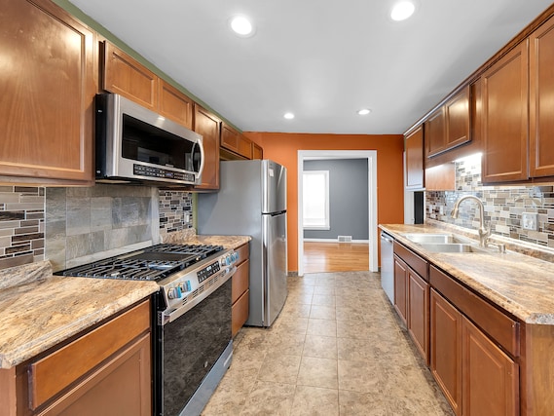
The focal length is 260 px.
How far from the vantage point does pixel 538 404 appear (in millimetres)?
880

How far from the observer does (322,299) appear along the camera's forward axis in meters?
3.25

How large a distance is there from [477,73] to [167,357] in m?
2.61

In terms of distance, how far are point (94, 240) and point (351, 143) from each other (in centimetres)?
367

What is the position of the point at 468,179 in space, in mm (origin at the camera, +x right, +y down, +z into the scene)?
(1855, -272, 2407)

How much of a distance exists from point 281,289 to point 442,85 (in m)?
2.64

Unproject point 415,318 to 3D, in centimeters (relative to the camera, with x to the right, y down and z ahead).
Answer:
(112, 88, 203)

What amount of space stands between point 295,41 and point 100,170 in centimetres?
144

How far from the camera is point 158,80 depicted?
1.73 m

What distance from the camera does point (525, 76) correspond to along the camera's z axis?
1314 millimetres

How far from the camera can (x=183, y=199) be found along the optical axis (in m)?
2.62

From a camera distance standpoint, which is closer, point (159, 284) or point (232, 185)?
point (159, 284)

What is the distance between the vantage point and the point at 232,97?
279 centimetres

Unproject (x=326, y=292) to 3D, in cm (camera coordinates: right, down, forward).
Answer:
(68, 115, 347)

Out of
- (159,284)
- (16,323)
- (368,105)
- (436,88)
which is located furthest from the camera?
(368,105)

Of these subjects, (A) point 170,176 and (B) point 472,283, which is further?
(A) point 170,176

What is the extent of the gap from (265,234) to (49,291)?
65.1 inches

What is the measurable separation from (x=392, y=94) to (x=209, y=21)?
6.10 feet

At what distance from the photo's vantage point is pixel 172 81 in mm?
2407

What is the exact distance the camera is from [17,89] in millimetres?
992

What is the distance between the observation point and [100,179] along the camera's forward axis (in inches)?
52.5

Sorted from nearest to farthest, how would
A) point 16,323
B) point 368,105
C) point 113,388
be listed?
point 16,323 → point 113,388 → point 368,105

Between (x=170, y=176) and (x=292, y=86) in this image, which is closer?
(x=170, y=176)
